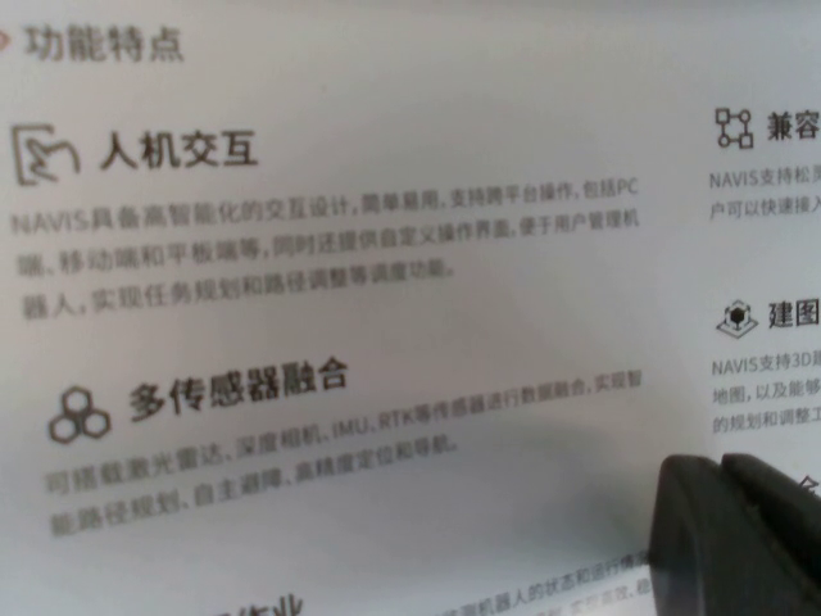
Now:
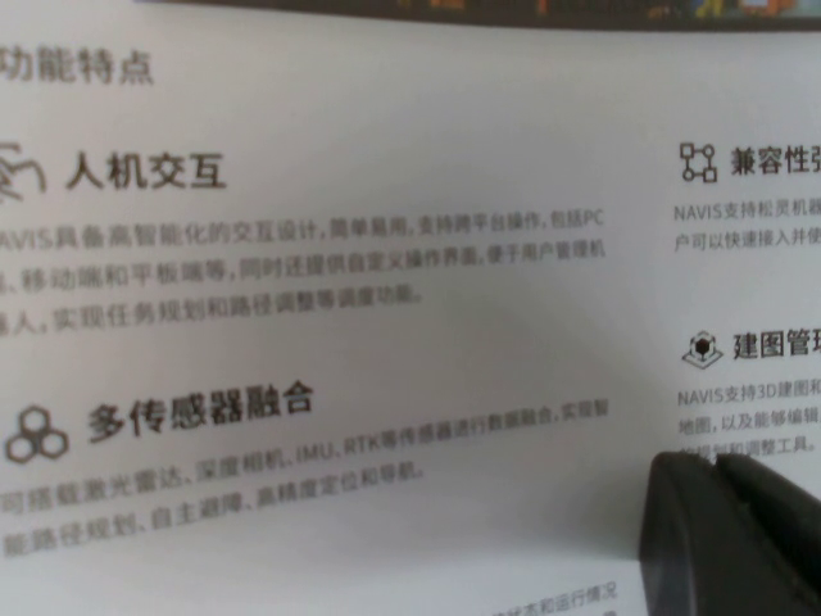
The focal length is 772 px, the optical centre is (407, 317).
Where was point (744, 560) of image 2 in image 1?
on the gripper
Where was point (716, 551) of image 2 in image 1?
on the gripper
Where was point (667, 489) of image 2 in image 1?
on the gripper
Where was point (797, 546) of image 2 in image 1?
on the gripper
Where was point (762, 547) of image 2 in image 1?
on the gripper
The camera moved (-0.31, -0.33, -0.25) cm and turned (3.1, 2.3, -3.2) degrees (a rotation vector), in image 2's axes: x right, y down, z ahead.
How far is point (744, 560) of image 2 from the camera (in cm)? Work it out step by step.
Match in image 1: it moves with the camera, so can't triangulate
Depth ≈ 8.2 cm
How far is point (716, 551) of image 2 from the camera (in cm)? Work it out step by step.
Match in image 1: it moves with the camera, so can't triangulate
Depth ≈ 8.4 cm
